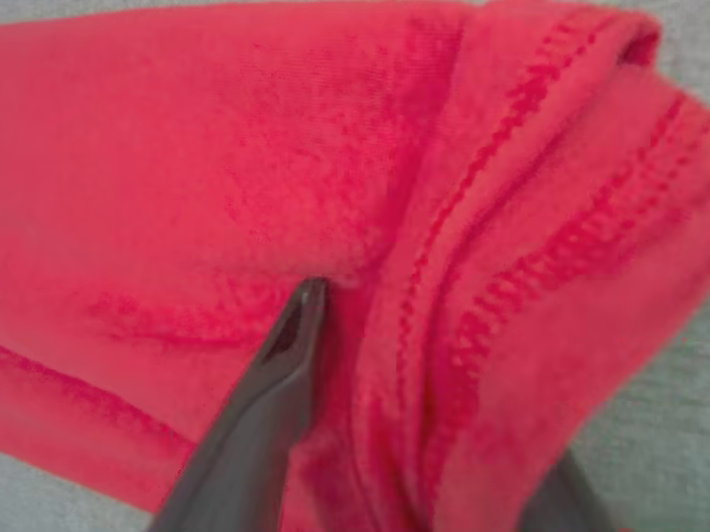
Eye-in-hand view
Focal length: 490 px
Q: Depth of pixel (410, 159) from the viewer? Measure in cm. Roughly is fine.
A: ~9 cm
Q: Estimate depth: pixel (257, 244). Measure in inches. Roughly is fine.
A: ~4 in
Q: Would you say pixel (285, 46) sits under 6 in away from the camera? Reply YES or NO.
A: YES
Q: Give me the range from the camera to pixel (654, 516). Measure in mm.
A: ~83 mm
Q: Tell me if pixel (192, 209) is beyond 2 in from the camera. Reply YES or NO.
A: YES
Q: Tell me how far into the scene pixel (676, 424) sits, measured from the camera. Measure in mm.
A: ~79 mm
